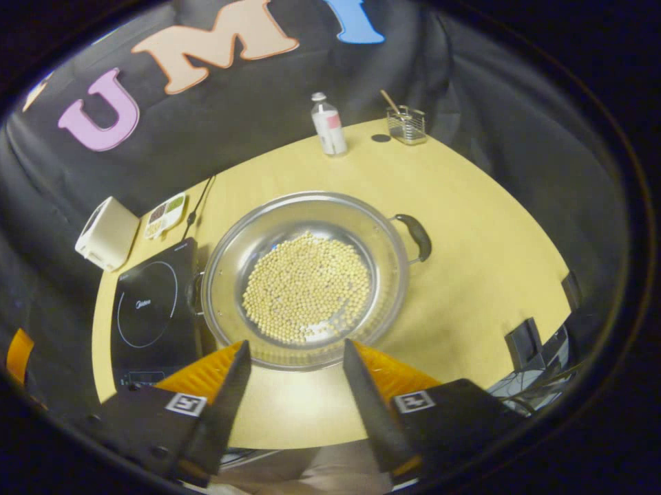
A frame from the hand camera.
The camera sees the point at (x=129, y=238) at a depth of 0.483 m.
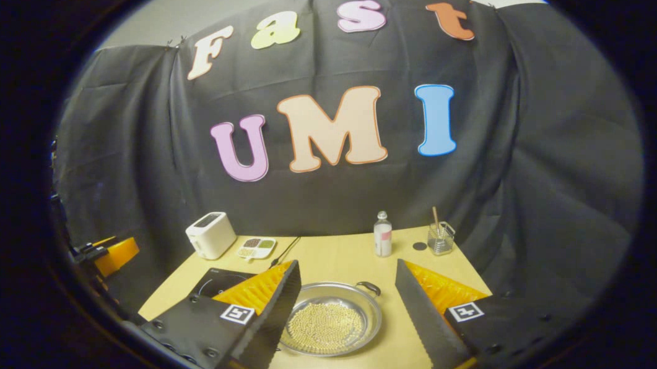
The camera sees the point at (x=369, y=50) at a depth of 0.589 m.
